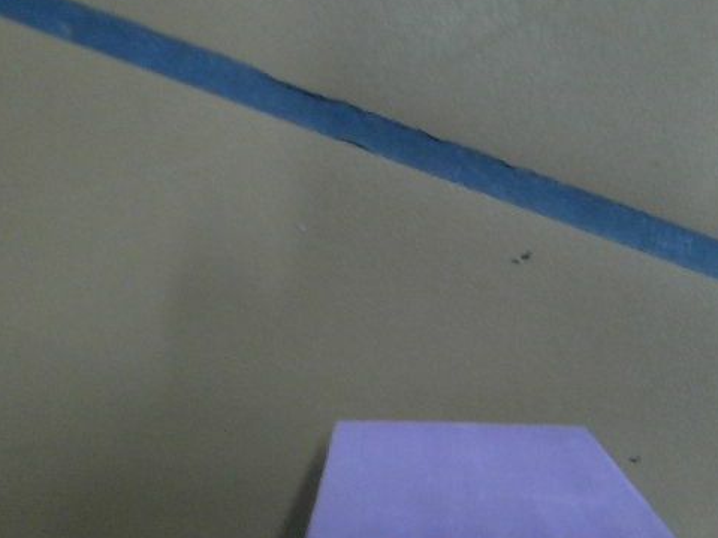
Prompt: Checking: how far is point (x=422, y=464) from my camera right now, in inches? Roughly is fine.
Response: 6 in.

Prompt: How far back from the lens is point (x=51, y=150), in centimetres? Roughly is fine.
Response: 18 cm.

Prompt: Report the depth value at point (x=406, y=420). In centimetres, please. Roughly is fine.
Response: 18 cm.

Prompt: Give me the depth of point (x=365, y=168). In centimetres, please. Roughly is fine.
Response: 18 cm.

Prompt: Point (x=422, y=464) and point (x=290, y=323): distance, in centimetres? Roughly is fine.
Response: 5 cm.

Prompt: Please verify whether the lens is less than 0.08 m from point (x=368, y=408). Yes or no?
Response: No.

